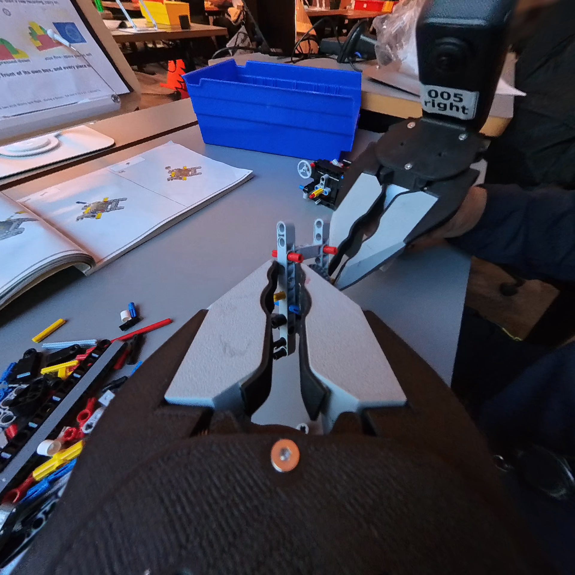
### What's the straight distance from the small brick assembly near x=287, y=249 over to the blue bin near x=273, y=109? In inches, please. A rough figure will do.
15 inches

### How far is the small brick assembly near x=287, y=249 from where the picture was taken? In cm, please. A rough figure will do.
14 centimetres

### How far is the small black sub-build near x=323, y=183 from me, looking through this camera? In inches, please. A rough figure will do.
13 inches

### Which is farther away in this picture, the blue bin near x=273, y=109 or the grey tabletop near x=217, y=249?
The blue bin

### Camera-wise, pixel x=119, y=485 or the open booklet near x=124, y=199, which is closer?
Pixel x=119, y=485

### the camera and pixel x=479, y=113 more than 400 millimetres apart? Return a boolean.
False

